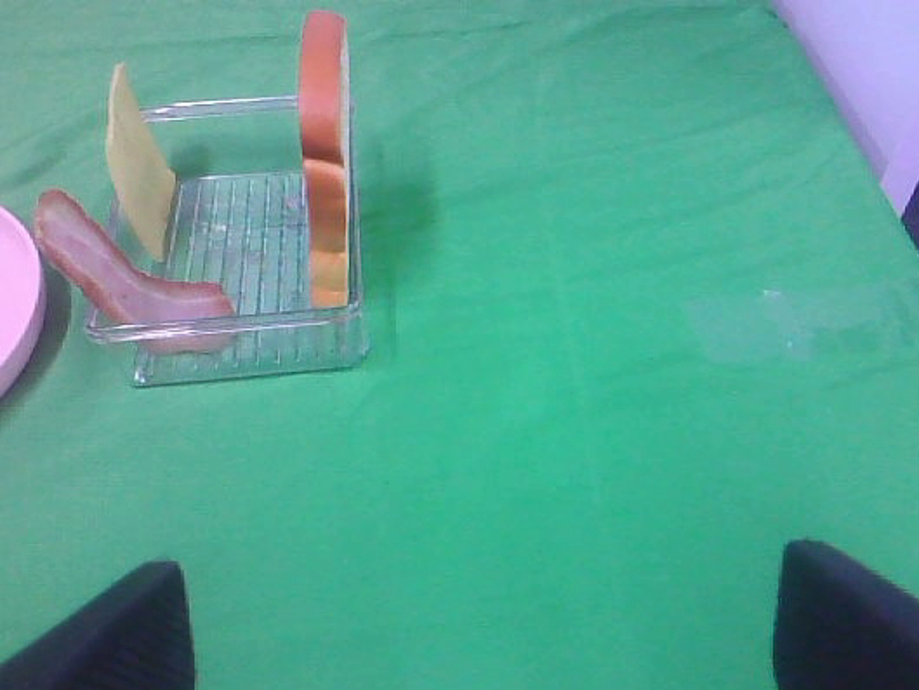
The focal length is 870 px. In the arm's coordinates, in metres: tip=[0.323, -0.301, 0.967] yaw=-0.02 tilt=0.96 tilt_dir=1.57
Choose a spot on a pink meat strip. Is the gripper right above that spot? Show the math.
Pink meat strip: at (73, 242)
Where the gripper would land: below the image
Gap right in the image ≈ -0.186 m
Gap up in the image ≈ 0.249 m
Image right, in the arm's axes = (cos(yaw), sin(yaw)) = (cos(-0.02), sin(-0.02)) = (1.000, -0.020)
Image up, in the arm's axes = (-sin(yaw), cos(yaw)) = (0.020, 1.000)
Move = gap right × image right + gap up × image up = -0.186 × (1.000, -0.020) + 0.249 × (0.020, 1.000) = (-0.181, 0.253) m
Target = tip + move = (0.323, -0.301) + (-0.181, 0.253) = (0.142, -0.048) m
Distance to move = √((-0.181)² + 0.253²) = 0.311 m
Lined up (within 0.02 m)? 0.311 ≥ 0.02, so no
